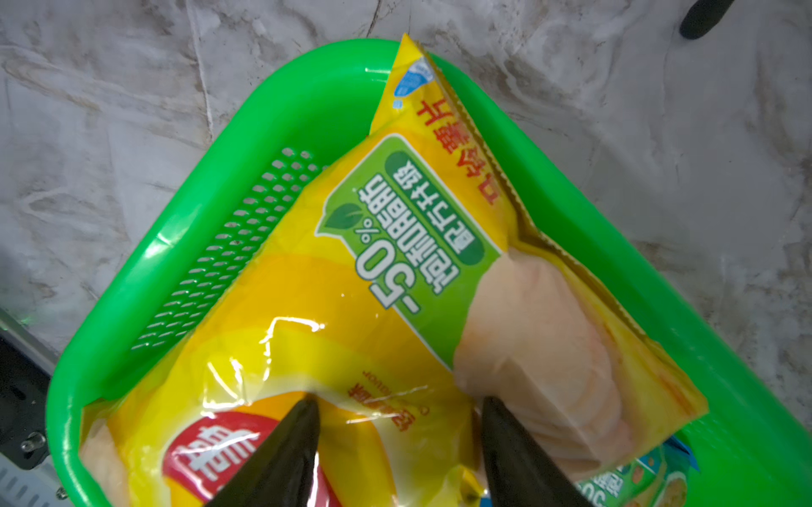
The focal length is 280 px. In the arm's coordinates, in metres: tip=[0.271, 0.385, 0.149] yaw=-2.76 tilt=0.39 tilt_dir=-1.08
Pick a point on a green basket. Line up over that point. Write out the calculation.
Green basket: at (305, 117)
Spot straight below the gripper: (401, 413)
Error right in the image ~ -0.043 m
Error up in the image ~ 0.101 m
Image right, in the arm's axes = (cos(yaw), sin(yaw)) = (cos(-2.76), sin(-2.76)) = (-0.928, -0.372)
Image up, in the arm's axes = (-sin(yaw), cos(yaw)) = (0.372, -0.928)
Move = error right * image right + error up * image up = -0.043 * (-0.928, -0.372) + 0.101 * (0.372, -0.928) = (0.077, -0.078) m
New position = tip + move = (0.271, 0.385) + (0.077, -0.078) = (0.348, 0.307) m
Distance to move = sqrt(0.077**2 + (-0.078)**2) = 0.110 m
Lined up before moving (within 0.02 m)? 0.110 >= 0.02, so no
